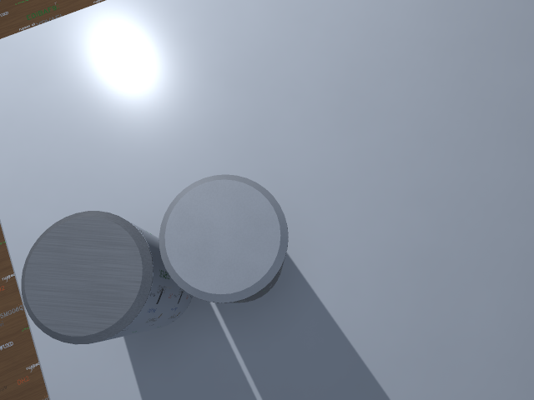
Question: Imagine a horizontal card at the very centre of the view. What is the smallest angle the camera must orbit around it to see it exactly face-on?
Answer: 14 deg

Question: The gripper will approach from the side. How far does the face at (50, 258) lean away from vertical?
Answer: 90 deg

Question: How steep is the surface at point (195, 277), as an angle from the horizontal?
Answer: 0 deg

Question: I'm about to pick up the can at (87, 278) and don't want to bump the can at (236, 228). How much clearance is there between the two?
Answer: 5 millimeters

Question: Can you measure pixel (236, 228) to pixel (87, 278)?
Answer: 77 millimeters

